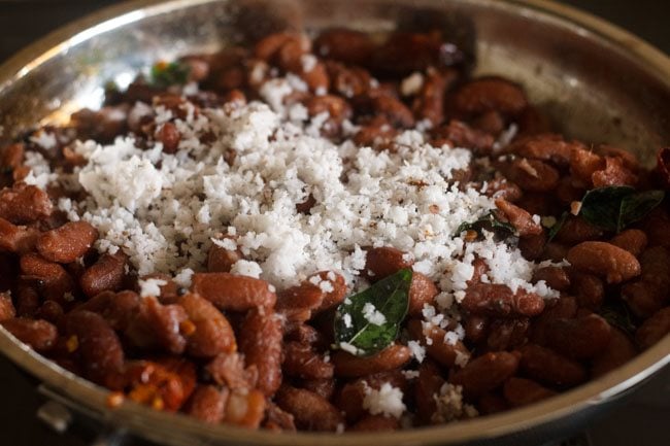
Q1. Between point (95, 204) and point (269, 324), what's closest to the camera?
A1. point (269, 324)

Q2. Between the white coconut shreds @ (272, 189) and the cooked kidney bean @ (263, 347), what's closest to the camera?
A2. the cooked kidney bean

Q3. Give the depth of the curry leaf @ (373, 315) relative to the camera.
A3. 9.5 inches

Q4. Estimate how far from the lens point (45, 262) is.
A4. 10.0 inches

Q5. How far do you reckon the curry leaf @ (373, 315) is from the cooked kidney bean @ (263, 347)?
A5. 1.0 inches

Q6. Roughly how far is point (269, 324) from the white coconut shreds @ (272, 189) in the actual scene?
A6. 1.7 inches

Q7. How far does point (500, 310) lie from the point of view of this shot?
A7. 9.6 inches

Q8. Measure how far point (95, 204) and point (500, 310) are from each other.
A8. 3.9 inches

